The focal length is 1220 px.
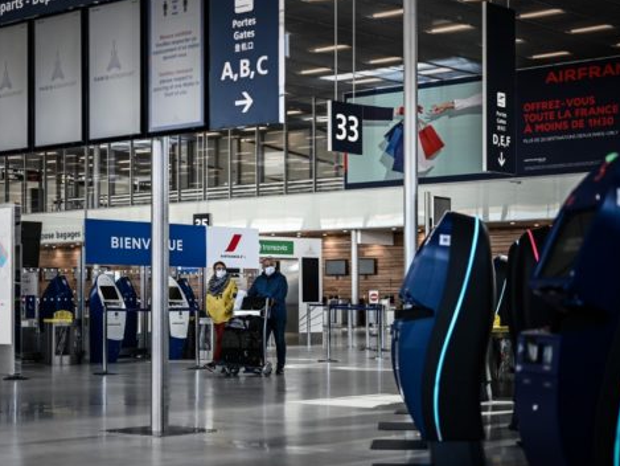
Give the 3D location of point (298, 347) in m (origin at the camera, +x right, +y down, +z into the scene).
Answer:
(-0.27, 2.58, 27.54)

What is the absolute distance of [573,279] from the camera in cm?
420

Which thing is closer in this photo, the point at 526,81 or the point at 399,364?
the point at 399,364

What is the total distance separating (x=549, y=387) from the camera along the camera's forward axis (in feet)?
14.2

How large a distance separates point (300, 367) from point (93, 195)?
1891 cm

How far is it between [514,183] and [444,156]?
2487mm

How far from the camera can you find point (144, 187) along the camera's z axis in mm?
36511

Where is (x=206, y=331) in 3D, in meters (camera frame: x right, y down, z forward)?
(-1.95, 1.87, 23.14)

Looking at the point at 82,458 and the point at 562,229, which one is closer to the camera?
the point at 562,229

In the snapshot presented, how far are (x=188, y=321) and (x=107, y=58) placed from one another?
12.9m

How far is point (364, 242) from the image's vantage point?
32.6m

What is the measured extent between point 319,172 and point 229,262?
11817 mm

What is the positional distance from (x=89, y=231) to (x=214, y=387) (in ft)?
12.0

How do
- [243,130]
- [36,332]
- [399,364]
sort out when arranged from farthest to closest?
[243,130] > [36,332] > [399,364]

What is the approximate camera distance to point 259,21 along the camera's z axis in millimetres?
9135

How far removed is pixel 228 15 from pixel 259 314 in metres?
8.85

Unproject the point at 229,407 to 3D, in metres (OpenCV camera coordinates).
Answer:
(-0.82, 1.77, 12.41)

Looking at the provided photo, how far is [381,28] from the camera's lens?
23641mm

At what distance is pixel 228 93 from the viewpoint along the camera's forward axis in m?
9.27

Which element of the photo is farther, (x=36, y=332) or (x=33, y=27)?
(x=36, y=332)

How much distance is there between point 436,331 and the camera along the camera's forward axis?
7186 mm

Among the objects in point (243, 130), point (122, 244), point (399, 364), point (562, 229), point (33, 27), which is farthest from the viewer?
point (243, 130)

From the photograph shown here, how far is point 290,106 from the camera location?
32818 mm
